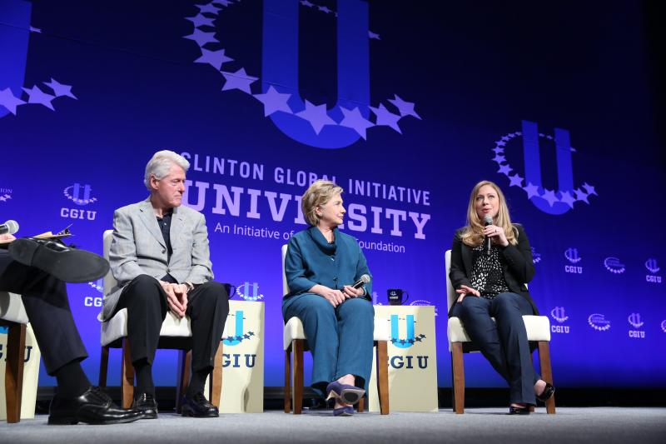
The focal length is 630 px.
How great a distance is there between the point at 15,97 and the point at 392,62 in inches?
97.4

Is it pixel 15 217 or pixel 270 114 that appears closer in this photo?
pixel 15 217

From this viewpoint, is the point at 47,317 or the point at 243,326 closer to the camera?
the point at 47,317

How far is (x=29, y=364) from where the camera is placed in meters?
2.75

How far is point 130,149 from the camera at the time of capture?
139 inches

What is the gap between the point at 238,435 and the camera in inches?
57.6

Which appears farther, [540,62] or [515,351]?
[540,62]

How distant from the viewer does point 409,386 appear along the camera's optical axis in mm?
3373

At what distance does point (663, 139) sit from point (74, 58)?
191 inches

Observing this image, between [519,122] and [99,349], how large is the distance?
3.46 meters

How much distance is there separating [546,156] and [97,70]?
3328 mm

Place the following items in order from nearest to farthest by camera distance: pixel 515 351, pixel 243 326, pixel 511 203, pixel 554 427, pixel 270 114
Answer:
pixel 554 427
pixel 515 351
pixel 243 326
pixel 270 114
pixel 511 203

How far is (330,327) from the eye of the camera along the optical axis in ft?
8.39

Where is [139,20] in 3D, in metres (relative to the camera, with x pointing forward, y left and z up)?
(3.69, 1.14, 1.19)

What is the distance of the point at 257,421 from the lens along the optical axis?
204 centimetres

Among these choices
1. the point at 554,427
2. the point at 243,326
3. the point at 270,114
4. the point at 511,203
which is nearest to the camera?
the point at 554,427

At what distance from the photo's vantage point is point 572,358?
461cm

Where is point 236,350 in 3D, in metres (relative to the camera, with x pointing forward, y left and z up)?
(3.13, 0.48, -0.64)

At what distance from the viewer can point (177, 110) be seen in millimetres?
3713

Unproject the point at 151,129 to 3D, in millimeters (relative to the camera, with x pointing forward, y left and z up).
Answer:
(3625, 1046, 534)

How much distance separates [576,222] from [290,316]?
2.99 m

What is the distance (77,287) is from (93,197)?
0.50 meters

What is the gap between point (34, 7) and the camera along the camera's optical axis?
3.42m
